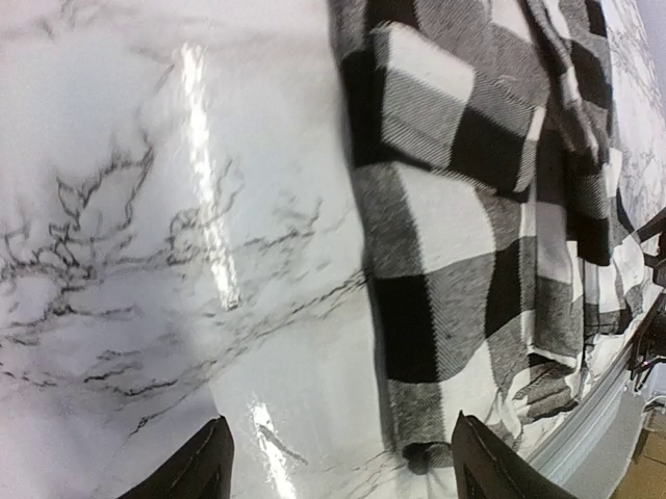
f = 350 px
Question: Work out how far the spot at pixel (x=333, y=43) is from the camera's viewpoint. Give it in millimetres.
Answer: about 110 millimetres

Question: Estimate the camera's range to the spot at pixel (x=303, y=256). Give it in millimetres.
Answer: about 113 millimetres

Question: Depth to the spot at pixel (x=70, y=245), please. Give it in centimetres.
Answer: about 7.9 centimetres

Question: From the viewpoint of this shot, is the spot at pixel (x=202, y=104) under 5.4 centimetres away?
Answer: nope

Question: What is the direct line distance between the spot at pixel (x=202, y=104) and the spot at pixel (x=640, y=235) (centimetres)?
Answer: about 35.8 centimetres

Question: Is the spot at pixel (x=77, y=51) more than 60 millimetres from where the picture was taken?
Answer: yep

